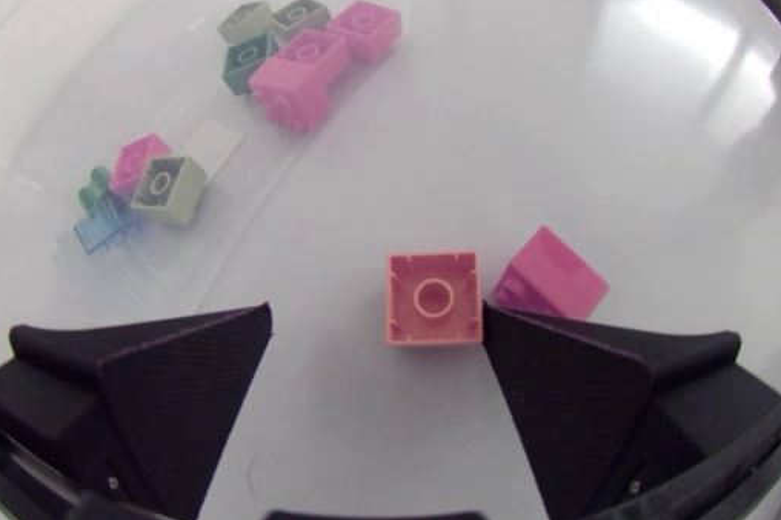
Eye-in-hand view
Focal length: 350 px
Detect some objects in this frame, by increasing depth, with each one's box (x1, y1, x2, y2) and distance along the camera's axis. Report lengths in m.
- pink toy brick: [495, 226, 609, 320]; 0.098 m
- pink toy brick: [384, 252, 483, 346]; 0.115 m
- pink toy brick: [249, 29, 351, 131]; 0.151 m
- light green toy brick: [131, 157, 206, 226]; 0.155 m
- translucent blue toy brick: [74, 197, 141, 255]; 0.162 m
- teal toy brick: [78, 166, 112, 214]; 0.168 m
- pink toy brick: [109, 134, 171, 197]; 0.169 m
- pink toy brick: [327, 0, 401, 63]; 0.178 m
- teal toy brick: [223, 32, 278, 95]; 0.188 m
- light green toy brick: [218, 2, 272, 45]; 0.208 m

